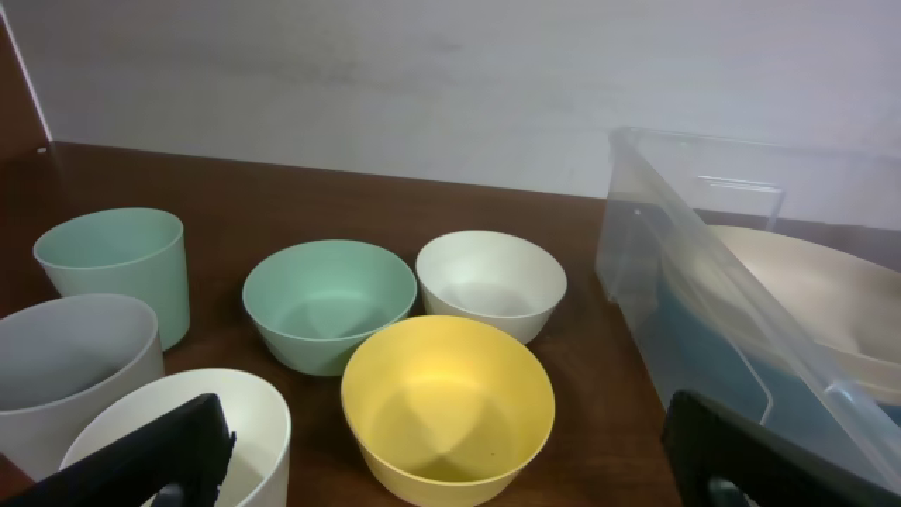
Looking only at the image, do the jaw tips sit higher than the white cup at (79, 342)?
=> no
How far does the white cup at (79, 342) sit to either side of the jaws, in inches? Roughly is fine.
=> left by 8 inches
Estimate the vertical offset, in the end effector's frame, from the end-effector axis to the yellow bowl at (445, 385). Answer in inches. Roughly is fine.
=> down by 6 inches
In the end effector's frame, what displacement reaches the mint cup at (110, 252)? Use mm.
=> left by 235 millimeters, down by 64 millimeters, forward by 209 millimeters
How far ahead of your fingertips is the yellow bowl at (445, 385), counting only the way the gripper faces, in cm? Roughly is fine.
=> 17 centimeters
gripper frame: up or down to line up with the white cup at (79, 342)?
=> down
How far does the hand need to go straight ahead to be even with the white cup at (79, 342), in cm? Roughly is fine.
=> 12 centimeters
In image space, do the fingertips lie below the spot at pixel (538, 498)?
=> no
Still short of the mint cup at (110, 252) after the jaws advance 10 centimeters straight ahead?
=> yes
